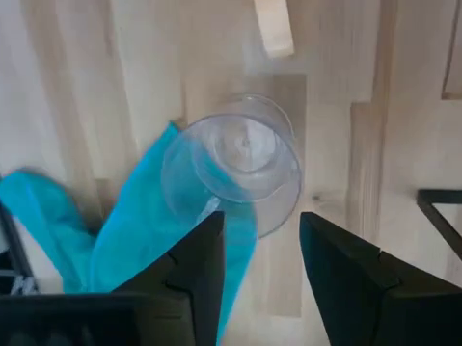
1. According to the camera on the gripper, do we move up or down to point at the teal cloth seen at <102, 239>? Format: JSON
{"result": "down"}
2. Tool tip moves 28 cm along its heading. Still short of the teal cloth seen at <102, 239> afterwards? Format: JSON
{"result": false}
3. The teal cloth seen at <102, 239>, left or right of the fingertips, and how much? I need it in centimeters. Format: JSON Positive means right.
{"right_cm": -12.3}
